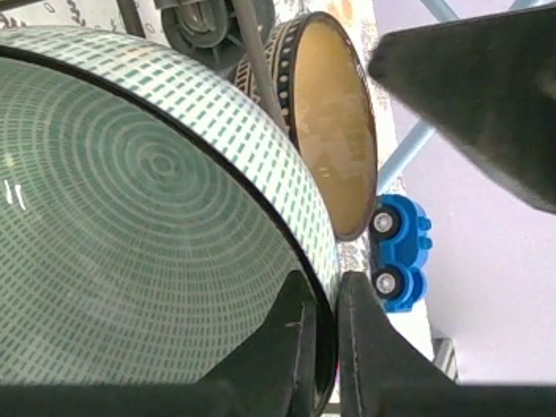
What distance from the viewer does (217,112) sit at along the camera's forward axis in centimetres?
11.6

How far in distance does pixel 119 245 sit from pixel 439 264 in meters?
0.615

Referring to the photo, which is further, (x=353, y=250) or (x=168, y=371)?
(x=353, y=250)

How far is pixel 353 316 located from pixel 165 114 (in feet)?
0.144

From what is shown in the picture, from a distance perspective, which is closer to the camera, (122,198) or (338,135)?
(122,198)

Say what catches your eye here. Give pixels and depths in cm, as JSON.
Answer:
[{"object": "blue toy car", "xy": [401, 253], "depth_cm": 53.5}]

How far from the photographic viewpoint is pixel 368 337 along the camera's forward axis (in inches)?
3.97

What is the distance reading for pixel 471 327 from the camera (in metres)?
0.763

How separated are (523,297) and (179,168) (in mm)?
643

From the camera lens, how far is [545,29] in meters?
0.182

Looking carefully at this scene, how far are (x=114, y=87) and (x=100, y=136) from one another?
2.04 inches

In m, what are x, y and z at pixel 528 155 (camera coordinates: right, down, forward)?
(0.073, -0.015, 0.192)

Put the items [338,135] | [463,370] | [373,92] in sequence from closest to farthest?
[338,135], [373,92], [463,370]

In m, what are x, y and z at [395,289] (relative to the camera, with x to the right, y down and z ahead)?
(0.094, 0.064, 0.531)

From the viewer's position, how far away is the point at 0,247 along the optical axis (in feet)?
0.571

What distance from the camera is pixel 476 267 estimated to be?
2.407ft

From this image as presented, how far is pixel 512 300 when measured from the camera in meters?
0.731

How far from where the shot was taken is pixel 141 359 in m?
0.180
